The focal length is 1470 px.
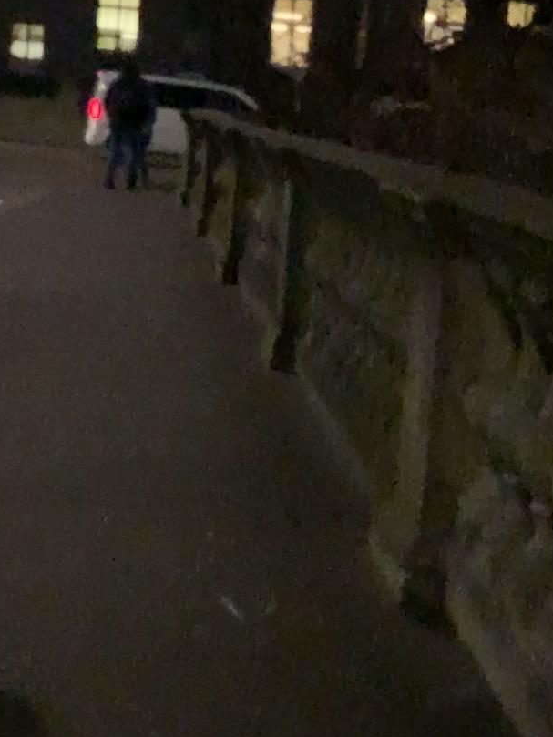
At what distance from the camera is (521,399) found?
345 centimetres

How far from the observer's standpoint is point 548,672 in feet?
9.87

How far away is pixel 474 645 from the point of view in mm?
3298

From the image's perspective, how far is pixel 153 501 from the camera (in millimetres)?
4549

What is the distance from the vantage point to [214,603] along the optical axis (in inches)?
145

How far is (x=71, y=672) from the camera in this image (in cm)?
322

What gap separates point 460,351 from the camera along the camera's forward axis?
387cm
